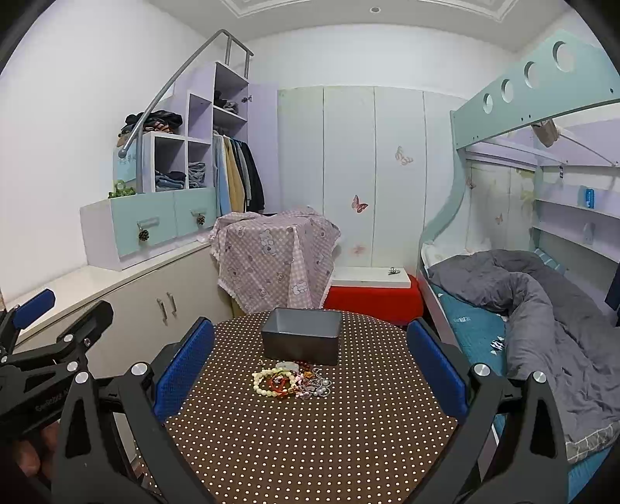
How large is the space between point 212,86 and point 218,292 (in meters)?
1.30

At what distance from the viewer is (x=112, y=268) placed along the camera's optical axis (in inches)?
30.06

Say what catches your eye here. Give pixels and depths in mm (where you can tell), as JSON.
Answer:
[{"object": "cream bead bracelet", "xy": [263, 382]}, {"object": "bench", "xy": [348, 426], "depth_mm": 275}, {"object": "bunk bed", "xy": [531, 102]}, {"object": "checked cloth", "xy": [267, 255], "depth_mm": 1216}, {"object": "white counter", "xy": [97, 278]}]

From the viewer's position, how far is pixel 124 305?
661 millimetres

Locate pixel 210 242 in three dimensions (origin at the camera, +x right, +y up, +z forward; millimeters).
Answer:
(-523, 53, 1209)

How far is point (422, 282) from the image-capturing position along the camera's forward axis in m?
1.60

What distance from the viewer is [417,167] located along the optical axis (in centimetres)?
158.8

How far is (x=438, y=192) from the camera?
1.60m

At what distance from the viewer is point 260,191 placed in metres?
1.72

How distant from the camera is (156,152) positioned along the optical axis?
1056mm

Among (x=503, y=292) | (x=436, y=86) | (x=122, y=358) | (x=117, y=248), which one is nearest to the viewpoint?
(x=122, y=358)

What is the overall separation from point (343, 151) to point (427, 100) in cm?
82.1

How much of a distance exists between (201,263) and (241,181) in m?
0.64

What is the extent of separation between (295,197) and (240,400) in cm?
166.8

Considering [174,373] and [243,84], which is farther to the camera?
[243,84]

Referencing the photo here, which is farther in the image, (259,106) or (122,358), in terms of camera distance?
(259,106)

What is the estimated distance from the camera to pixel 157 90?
1.07 meters

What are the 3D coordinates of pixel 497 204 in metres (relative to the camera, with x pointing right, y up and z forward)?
(1.533, 0.396, 1.476)
